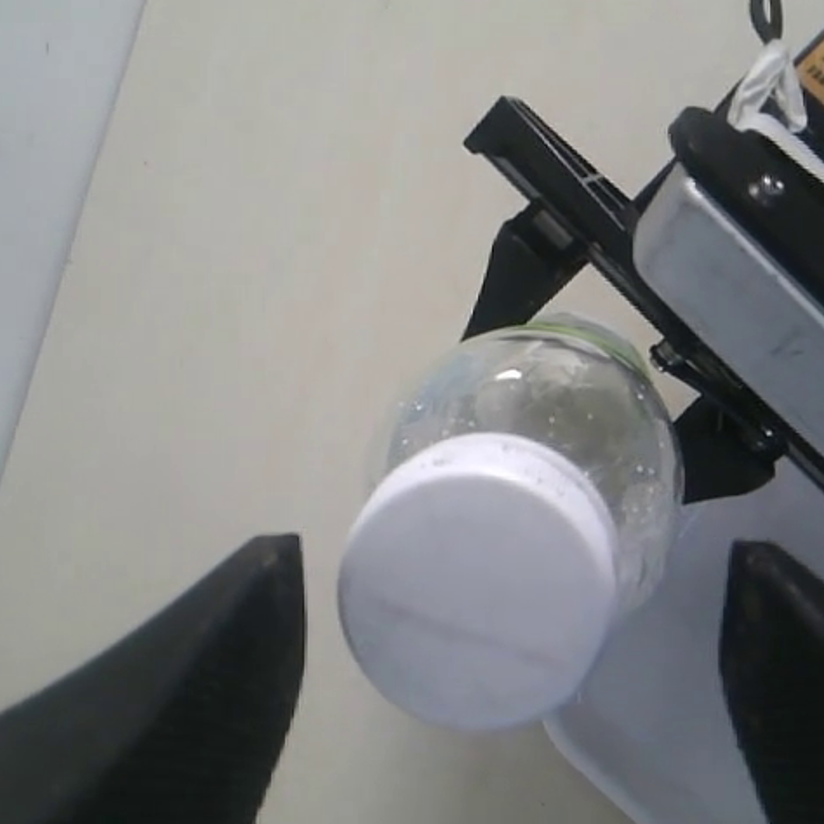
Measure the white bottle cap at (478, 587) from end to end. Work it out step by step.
Actual size ≈ 3.5 cm
Edges: (478, 435), (478, 729)
Size in the image = 729 - 435 = 294 px
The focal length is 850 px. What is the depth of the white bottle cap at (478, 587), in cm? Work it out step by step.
Distance = focal length · actual size / size in the image = 850 · 3.5 / 294 = 10.1 cm
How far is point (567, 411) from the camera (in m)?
0.147
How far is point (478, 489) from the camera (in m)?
0.101
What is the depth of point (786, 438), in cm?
23.8
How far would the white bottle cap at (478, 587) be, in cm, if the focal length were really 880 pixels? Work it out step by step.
Distance = focal length · actual size / size in the image = 880 · 3.5 / 294 = 10.5 cm
